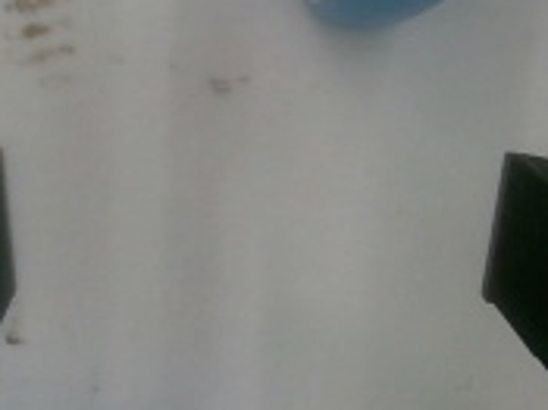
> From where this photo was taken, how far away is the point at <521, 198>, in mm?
About 102 mm from the camera.
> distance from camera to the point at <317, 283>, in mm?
Roughly 297 mm.
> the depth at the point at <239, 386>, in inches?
Approximately 12.0 in.
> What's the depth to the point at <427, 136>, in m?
Close to 0.287 m.
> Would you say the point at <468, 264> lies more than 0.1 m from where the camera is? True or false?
True.
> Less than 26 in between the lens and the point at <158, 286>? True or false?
True.
